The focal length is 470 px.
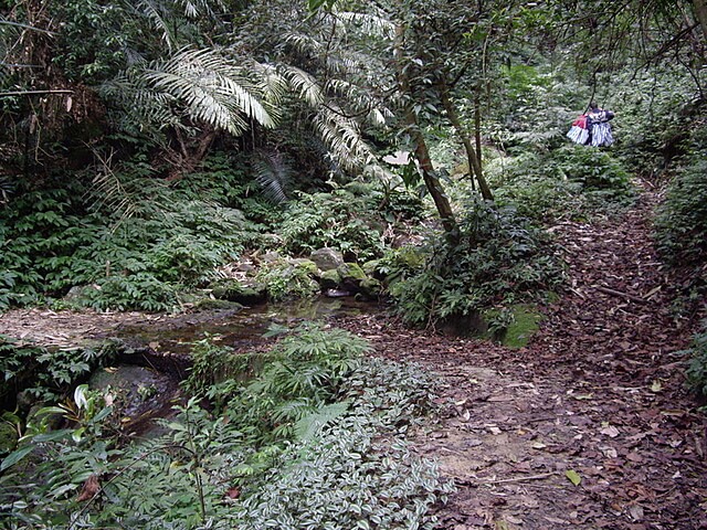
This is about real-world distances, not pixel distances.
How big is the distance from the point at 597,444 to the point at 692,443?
0.46 metres

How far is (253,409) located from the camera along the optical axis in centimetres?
357

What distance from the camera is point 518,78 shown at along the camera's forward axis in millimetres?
11578

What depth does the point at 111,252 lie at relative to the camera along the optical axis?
7.52m

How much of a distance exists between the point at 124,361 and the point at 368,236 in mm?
5587

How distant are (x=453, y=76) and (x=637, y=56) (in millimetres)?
1820

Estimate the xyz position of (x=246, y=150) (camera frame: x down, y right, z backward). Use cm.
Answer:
(-276, -257, -1139)

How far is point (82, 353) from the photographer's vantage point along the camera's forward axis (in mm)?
4941

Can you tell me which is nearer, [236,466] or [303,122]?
[236,466]

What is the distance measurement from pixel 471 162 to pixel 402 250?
214 cm

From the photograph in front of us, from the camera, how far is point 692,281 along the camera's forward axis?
429 centimetres

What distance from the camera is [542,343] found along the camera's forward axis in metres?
4.29

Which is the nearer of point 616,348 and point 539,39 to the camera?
point 616,348

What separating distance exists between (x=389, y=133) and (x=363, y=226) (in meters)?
4.49

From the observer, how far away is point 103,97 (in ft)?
26.3

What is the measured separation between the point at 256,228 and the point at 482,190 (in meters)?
5.39

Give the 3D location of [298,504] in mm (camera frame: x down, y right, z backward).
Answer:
(998, -228, -1969)

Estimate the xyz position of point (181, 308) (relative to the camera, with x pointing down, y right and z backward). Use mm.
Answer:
(643, -2532, -6957)

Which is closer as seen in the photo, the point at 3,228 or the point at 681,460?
the point at 681,460

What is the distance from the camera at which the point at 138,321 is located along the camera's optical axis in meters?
6.30

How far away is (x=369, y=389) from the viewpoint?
3.22 m

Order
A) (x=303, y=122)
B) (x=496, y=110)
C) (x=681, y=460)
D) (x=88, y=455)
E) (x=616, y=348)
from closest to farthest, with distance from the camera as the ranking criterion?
1. (x=88, y=455)
2. (x=681, y=460)
3. (x=616, y=348)
4. (x=496, y=110)
5. (x=303, y=122)

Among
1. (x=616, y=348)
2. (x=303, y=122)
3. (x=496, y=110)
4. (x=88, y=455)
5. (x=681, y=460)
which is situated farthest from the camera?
(x=303, y=122)
